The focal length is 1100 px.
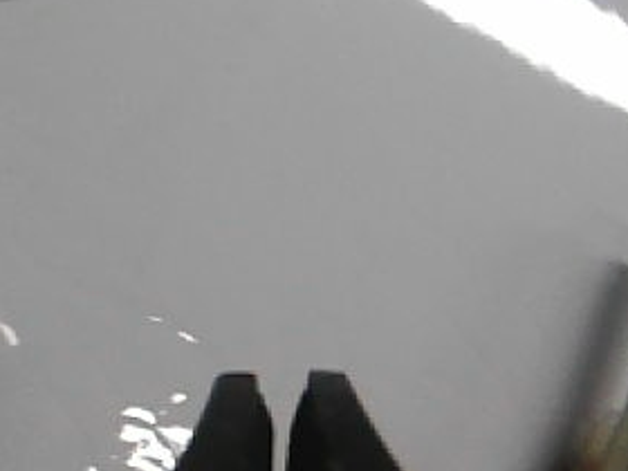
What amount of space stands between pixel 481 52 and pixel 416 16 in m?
0.020

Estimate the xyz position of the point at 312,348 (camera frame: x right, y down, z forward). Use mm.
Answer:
(0, 25, 246)

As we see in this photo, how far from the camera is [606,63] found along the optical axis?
0.288 metres

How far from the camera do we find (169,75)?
23.4 cm

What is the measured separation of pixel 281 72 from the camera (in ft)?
0.806

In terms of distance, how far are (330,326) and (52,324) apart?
62mm

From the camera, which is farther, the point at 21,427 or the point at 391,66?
the point at 391,66

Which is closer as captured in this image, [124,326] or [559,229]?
[124,326]

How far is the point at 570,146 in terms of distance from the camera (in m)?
0.280

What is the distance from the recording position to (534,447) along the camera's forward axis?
269 millimetres

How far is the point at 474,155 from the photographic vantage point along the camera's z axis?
267 mm

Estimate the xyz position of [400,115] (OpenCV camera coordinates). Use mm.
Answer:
(20, -28, 259)

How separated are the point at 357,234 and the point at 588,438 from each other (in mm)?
79

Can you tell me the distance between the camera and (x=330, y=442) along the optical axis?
9.7 cm

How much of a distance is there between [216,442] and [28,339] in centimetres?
13.1

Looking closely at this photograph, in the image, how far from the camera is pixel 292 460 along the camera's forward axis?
104mm

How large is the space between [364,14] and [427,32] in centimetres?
1.7

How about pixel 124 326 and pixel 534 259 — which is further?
pixel 534 259

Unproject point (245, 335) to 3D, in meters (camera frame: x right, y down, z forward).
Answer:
(-0.015, 0.021, 0.239)

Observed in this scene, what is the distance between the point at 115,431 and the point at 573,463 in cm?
11.3

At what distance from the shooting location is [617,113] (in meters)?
0.288
